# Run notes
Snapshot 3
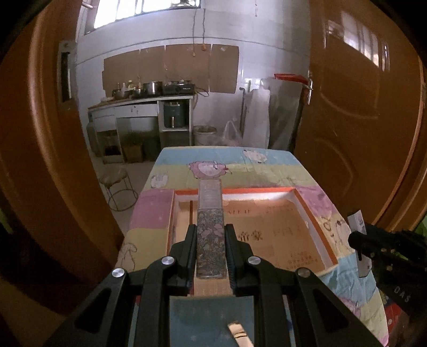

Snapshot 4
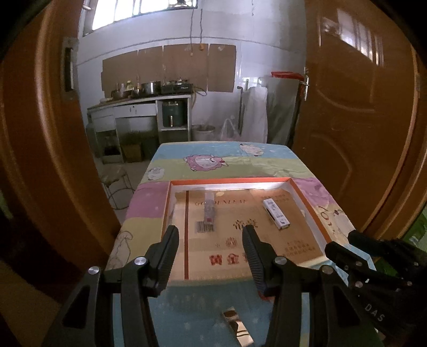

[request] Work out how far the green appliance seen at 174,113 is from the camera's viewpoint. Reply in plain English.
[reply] The green appliance seen at 174,113 sits about 159.5 cm away.
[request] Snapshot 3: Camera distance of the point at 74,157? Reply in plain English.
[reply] The point at 74,157 sits about 15.3 cm away.
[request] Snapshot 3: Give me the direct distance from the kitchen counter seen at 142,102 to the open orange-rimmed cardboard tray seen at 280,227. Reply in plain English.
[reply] Roughly 161.8 cm in a straight line.
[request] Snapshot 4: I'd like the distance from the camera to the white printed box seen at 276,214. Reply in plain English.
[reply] Close to 31.1 cm.
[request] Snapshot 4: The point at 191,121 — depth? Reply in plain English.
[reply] About 171.7 cm from the camera.
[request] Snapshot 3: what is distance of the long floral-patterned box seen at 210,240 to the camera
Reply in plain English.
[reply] Around 10.6 cm.
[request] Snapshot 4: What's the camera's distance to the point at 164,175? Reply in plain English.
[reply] 44.0 cm from the camera.
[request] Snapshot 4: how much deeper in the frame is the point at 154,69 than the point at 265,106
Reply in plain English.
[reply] Something like 27.9 cm.
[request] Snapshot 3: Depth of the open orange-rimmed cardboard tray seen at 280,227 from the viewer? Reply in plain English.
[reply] The camera is 32.0 cm from the open orange-rimmed cardboard tray seen at 280,227.
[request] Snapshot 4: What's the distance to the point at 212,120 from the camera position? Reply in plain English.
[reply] It's about 200.9 cm away.
